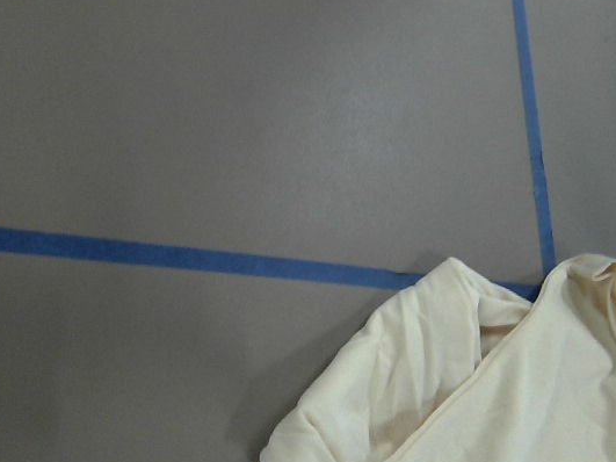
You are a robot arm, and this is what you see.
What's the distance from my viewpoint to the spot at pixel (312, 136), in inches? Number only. 11
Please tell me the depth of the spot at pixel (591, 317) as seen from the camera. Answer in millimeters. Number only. 287
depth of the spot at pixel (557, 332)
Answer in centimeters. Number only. 27
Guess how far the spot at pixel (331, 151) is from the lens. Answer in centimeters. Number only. 27
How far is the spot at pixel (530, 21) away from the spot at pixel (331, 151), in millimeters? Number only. 178
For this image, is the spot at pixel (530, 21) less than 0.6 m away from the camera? Yes
